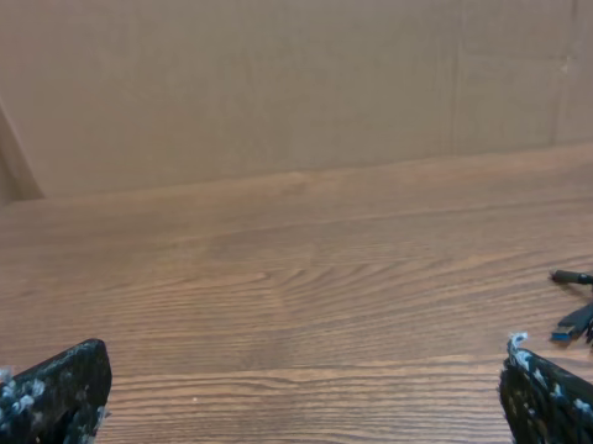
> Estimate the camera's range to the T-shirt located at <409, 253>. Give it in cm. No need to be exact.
I can't find the T-shirt in this picture.
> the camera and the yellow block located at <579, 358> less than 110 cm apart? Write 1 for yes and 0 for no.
I don't see a yellow block.
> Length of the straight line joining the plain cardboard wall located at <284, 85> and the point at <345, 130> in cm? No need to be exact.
11 cm.
